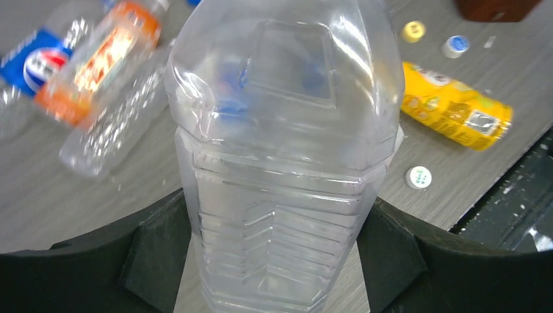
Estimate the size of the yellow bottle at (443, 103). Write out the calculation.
Actual size ≈ 13.1 cm
Opposite edges: (405, 84), (503, 135)
Size in the image = √((503 - 405)² + (135 - 84)²) = 110 px
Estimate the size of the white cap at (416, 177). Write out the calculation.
Actual size ≈ 3.3 cm
Opposite edges: (405, 177), (431, 177)
Size in the image = 431 - 405 = 26 px
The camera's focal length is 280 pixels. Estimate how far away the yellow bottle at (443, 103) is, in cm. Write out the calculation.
Distance from the camera = focal length × actual size / size in the image = 280 × 13.1 / 110 = 33.3 cm
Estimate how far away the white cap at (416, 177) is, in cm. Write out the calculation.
Distance from the camera = focal length × actual size / size in the image = 280 × 3.3 / 26 = 35.5 cm
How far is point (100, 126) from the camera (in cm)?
32.5
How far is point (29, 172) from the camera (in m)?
0.353
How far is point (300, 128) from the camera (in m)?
0.089
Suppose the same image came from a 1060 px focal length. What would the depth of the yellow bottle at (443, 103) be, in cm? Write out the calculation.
Distance from the camera = focal length × actual size / size in the image = 1060 × 13.1 / 110 = 126.2 cm
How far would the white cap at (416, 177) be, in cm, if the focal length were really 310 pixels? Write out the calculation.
Distance from the camera = focal length × actual size / size in the image = 310 × 3.3 / 26 = 39.3 cm
